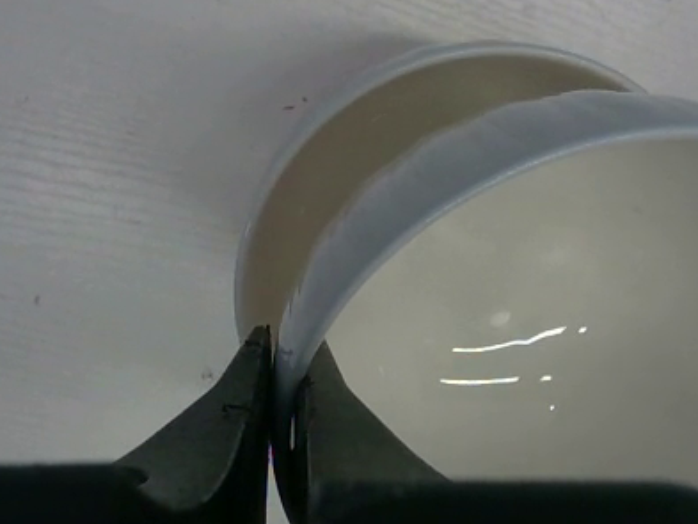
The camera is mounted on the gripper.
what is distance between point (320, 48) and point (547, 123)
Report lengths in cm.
About 9.5 cm, straight-line.
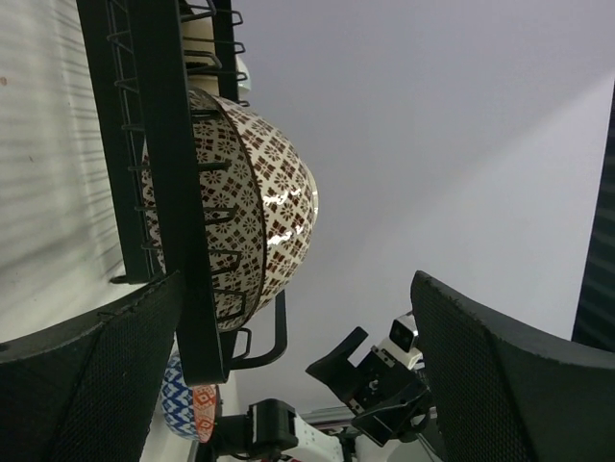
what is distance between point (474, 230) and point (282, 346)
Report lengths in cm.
About 82.3 cm, straight-line.
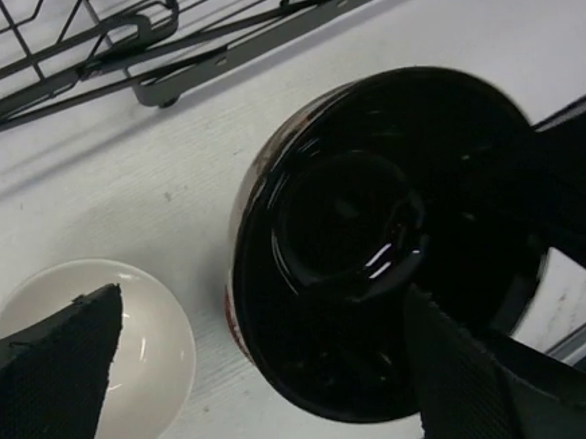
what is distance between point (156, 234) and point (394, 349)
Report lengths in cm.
About 24.4 cm, straight-line.
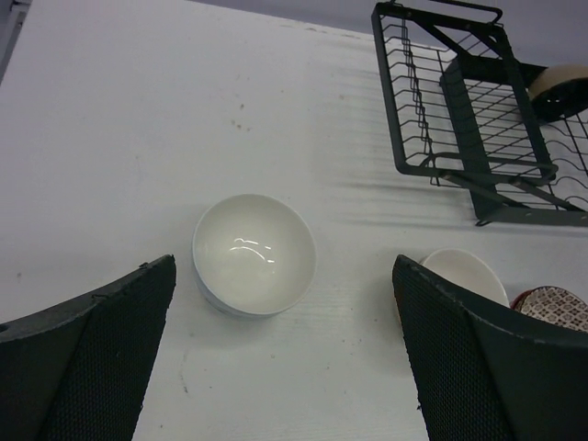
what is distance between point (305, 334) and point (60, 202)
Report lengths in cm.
About 32.5 cm, straight-line.
